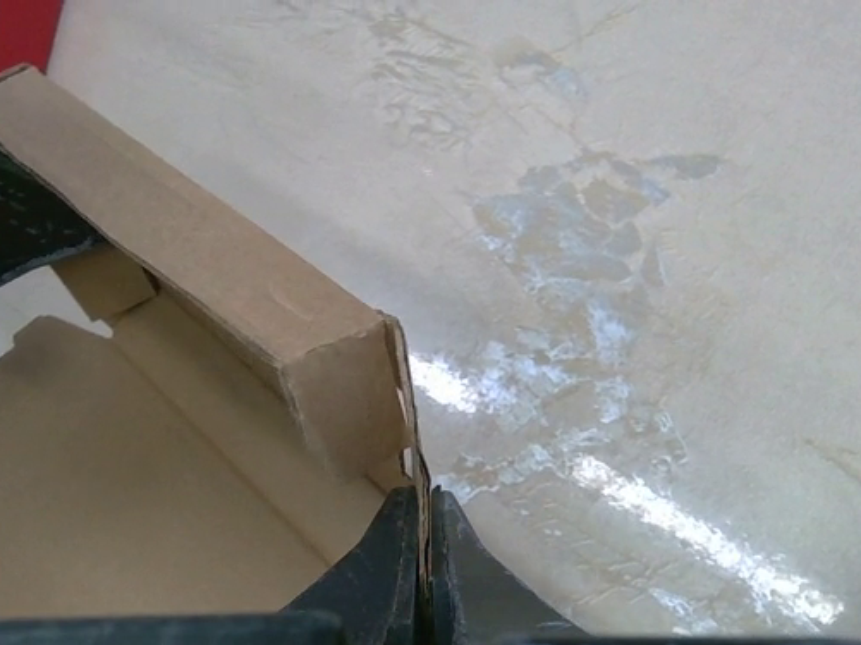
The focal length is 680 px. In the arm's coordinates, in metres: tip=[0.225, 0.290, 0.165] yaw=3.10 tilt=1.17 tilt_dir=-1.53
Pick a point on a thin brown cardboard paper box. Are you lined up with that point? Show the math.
Thin brown cardboard paper box: pixel (136, 472)
Where the gripper would land, going straight down: (495, 561)
Gap right in the image: about -0.095 m
Gap up in the image: about 0.017 m
Image right, in the arm's axes = (cos(yaw), sin(yaw)) = (cos(3.10), sin(3.10)) = (-0.999, 0.042)
Image up, in the arm's axes = (-sin(yaw), cos(yaw)) = (-0.042, -0.999)
Move = gap right * image right + gap up * image up = -0.095 * (-0.999, 0.042) + 0.017 * (-0.042, -0.999) = (0.094, -0.021) m
Goal = tip + move = (0.225, 0.290) + (0.094, -0.021) = (0.319, 0.269) m
Distance to move = sqrt(0.094^2 + (-0.021)^2) = 0.096 m
Lined up (within 0.02 m)? 0.096 >= 0.02, so no
